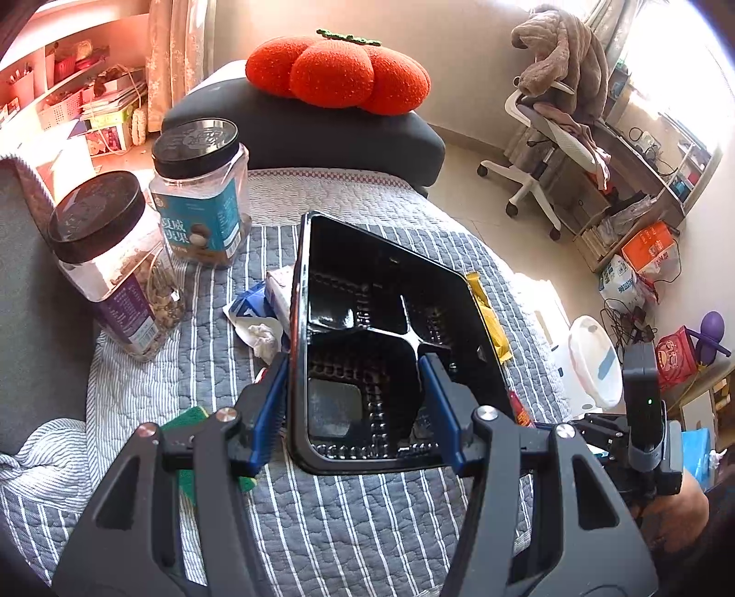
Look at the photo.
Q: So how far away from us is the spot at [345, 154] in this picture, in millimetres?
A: About 471 millimetres from the camera.
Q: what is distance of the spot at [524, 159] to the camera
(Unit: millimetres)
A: 1387 millimetres from the camera.
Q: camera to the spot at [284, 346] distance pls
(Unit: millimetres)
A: About 268 millimetres from the camera.
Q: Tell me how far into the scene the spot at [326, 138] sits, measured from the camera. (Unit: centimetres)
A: The spot at [326, 138] sits about 44.3 centimetres away.
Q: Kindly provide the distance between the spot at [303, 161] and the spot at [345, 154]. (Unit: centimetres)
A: Roughly 7.6 centimetres in a straight line.
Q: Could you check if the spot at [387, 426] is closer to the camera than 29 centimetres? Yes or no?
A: yes
